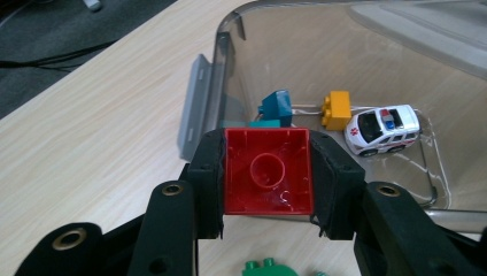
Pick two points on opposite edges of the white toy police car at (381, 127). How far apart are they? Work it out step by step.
Actual size ≈ 4.8 cm
Edge pixels: (378, 106), (385, 152)
Size in the image = √((385 - 378)² + (152 - 106)²) = 47 px
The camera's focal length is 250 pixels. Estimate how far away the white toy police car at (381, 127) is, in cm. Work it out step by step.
Depth = focal length × actual size / size in the image = 250 × 4.8 / 47 = 25.5 cm
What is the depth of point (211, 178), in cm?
7.3
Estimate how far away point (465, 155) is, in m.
0.26
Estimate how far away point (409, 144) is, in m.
0.25
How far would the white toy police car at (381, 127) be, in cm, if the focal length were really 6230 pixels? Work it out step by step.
Depth = focal length × actual size / size in the image = 6230 × 4.8 / 47 = 636.3 cm
